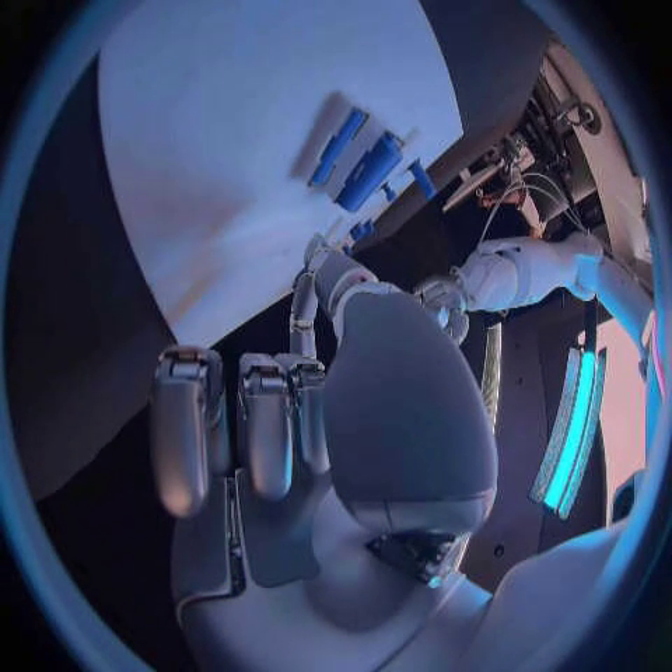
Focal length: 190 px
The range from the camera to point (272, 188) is 0.12m.
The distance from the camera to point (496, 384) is 1.66m.
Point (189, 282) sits 0.13m from the camera.
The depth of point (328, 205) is 0.19m.
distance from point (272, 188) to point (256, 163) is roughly 0.03m
